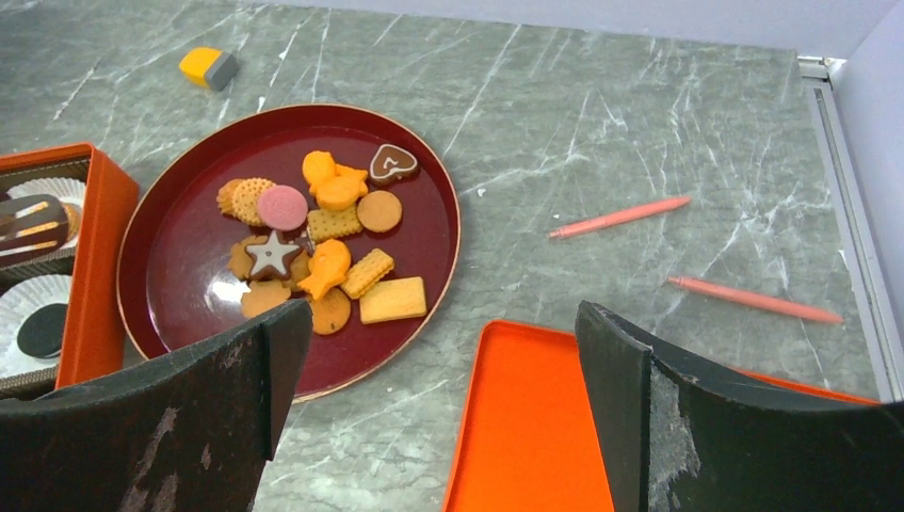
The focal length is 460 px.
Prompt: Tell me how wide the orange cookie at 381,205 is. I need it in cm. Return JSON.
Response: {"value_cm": 4.0}

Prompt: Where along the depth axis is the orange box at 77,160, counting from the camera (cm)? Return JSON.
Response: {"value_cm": 42.6}

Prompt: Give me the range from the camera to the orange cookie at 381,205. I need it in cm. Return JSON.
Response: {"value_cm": 43.4}

